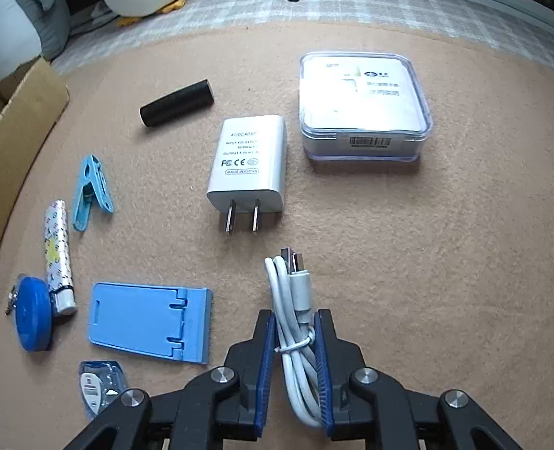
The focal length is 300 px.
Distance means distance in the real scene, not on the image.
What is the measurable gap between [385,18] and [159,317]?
0.999 ft

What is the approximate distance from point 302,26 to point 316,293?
0.225 meters

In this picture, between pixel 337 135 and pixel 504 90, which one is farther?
pixel 504 90

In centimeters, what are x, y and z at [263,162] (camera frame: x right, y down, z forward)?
(-0.7, -2.9, 13.7)

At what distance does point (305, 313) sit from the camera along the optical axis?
0.369ft

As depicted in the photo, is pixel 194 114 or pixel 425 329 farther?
pixel 194 114

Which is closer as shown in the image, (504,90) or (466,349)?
(466,349)

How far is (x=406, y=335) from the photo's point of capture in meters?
0.119

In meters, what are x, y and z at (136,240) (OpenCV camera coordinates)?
(-0.082, 0.008, 0.159)

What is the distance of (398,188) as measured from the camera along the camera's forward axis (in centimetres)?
14.8

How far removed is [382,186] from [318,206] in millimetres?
36

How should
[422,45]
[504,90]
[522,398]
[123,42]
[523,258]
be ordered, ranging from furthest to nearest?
[123,42]
[422,45]
[504,90]
[523,258]
[522,398]

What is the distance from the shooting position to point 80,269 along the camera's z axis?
0.158 metres

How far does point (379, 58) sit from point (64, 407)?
0.298 meters

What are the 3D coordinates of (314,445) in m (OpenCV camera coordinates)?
(0.016, 0.100, 0.106)

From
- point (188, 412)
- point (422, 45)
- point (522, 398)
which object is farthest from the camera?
point (422, 45)

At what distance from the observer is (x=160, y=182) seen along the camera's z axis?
0.564 ft

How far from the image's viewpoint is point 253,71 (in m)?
0.200

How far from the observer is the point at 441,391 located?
10.6 centimetres

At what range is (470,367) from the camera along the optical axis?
0.107 metres

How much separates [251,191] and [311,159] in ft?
0.152

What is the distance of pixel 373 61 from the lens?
15.5 centimetres

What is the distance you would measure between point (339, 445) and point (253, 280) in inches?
3.54
